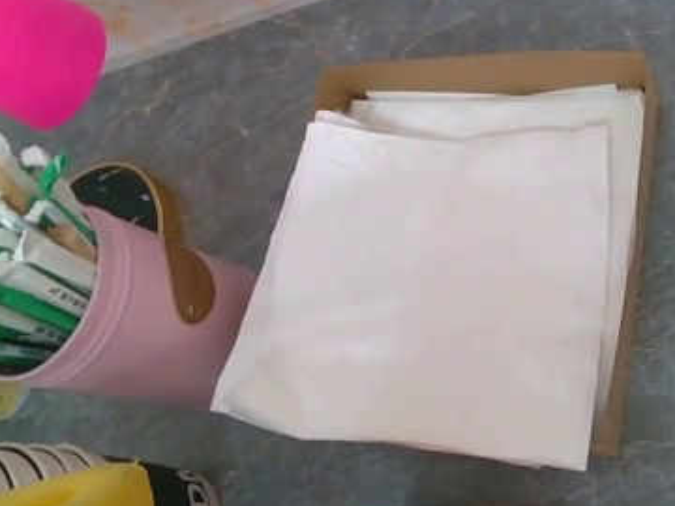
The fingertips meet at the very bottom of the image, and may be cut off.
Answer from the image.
1. Is the brown tray at (630, 250) less than 500 mm away from the gripper tips or not? Return a boolean.
True
